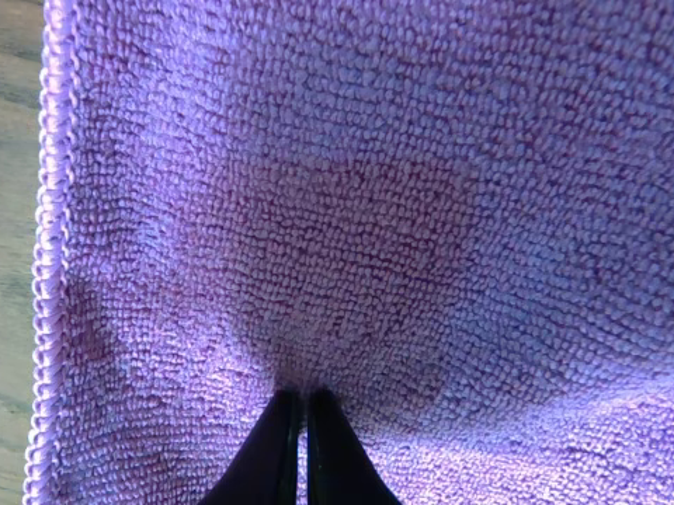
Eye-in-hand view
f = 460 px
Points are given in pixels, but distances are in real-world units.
How much distance lies between the spot at pixel x=445, y=303 and the spot at pixel x=32, y=328, point to point? Reply in plain English.
Straight line: 3.3 inches.
What is the distance between the spot at pixel x=172, y=139 and the spot at pixel x=259, y=334, measured point to point? Reply in plain English.
I'd say 1.4 inches.
The spot at pixel x=10, y=37 is how far from the camera? Reply in plain English.
Roughly 2.5 inches.
Is distance camera to the spot at pixel x=259, y=334 smaller than 7 inches? (Y/N)
Y
Distance of the spot at pixel x=10, y=37 relative to the spot at pixel x=90, y=271? Reply in plain English.
Looks like 1.5 inches.
